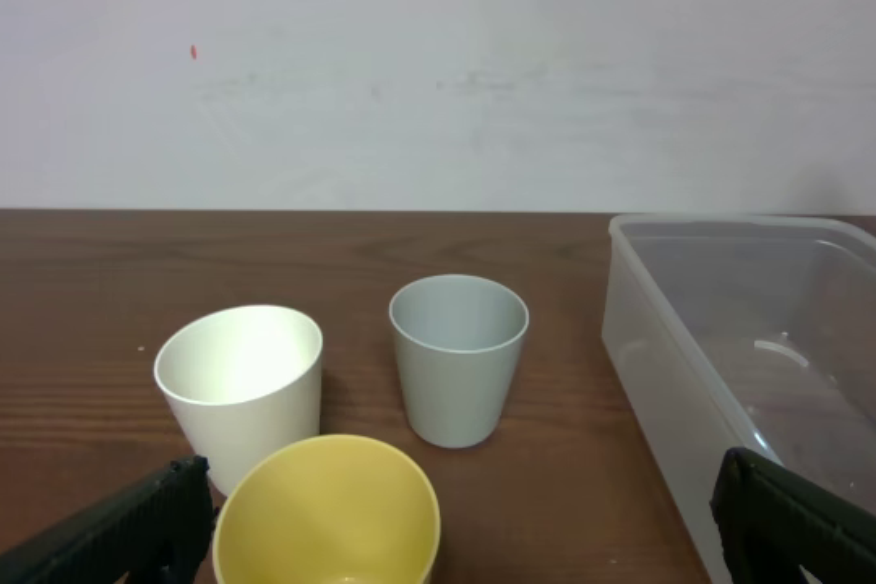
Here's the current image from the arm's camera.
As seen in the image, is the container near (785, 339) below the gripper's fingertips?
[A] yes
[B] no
B
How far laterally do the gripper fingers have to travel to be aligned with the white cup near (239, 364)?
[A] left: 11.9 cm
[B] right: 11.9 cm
A
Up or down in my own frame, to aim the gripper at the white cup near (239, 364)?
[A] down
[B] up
A
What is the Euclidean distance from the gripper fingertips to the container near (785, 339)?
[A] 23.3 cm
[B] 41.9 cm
B
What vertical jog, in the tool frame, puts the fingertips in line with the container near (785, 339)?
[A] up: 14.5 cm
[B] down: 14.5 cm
B
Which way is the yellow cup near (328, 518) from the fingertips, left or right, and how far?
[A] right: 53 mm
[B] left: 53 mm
B
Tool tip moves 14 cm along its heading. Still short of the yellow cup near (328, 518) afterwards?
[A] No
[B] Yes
A
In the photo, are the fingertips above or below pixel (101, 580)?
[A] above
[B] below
A
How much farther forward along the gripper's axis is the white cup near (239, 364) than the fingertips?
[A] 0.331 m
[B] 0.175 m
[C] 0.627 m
B
